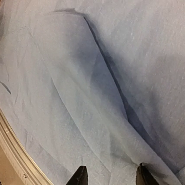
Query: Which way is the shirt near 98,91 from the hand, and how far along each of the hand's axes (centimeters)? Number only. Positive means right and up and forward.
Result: [-1.0, 4.3, 4.3]
